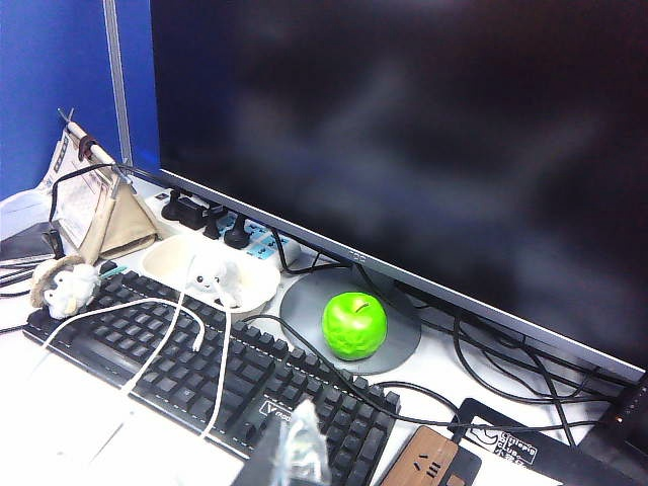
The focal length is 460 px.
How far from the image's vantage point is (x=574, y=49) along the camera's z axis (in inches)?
13.77

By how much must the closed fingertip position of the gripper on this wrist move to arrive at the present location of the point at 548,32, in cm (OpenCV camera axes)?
(17.5, -19.6, 25.7)

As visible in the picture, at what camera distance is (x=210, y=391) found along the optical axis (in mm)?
485

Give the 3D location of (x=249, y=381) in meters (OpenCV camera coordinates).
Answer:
(-0.088, 0.153, 0.504)

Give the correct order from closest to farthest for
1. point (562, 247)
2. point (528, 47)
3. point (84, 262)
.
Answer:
point (528, 47)
point (562, 247)
point (84, 262)

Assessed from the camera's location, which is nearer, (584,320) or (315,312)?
(584,320)

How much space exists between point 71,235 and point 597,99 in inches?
26.52

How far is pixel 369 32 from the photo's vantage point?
417 mm

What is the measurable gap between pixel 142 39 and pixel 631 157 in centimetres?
71.1

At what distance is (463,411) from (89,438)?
1.332 feet

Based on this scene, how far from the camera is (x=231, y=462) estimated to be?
46.2 centimetres

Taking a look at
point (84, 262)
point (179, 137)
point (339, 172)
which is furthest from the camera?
point (179, 137)

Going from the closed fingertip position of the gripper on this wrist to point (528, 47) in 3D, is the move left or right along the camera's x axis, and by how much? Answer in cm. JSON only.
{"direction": "right", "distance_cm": 16.5}

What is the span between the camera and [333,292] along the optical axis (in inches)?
26.51

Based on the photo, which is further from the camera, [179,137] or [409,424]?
[179,137]

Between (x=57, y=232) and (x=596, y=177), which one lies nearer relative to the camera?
(x=596, y=177)

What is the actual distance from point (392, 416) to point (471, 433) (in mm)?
102

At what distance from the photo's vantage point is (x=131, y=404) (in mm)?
499

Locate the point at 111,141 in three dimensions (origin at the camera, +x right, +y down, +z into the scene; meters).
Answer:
(-0.397, -0.183, 0.842)

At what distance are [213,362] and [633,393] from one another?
450 millimetres

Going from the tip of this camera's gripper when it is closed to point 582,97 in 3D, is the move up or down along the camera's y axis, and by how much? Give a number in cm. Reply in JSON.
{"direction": "up", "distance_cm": 14.9}

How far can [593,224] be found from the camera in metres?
0.40

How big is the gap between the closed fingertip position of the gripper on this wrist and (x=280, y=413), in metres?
0.42

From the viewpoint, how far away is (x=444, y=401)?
551 mm

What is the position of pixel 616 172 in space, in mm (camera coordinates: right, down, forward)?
(231, -56, 374)

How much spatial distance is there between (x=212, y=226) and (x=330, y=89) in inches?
13.22

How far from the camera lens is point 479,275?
1.563 feet
